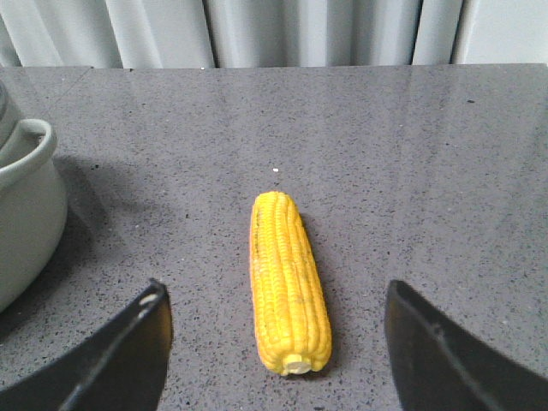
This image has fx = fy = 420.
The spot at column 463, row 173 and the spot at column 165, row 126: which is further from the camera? spot at column 165, row 126
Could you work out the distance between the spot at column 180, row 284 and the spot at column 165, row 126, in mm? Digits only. 257
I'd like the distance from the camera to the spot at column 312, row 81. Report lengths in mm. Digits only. 603
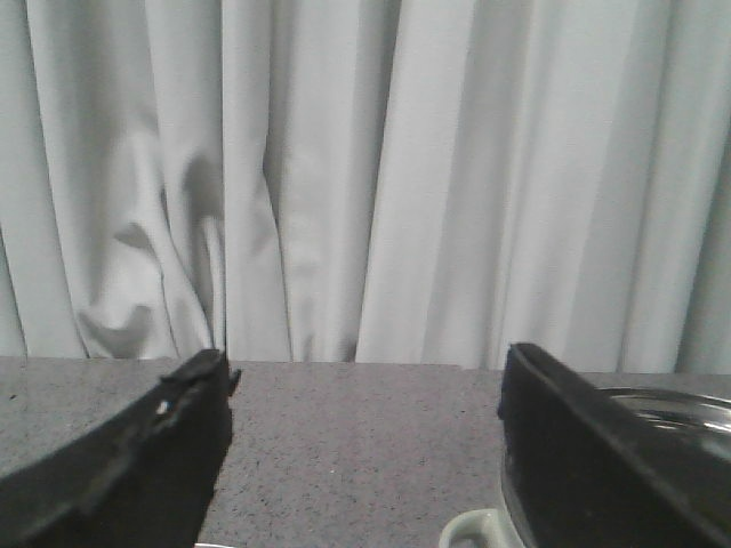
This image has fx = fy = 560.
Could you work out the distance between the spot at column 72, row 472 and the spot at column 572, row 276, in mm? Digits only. 652
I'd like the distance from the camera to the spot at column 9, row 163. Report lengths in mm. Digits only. 591
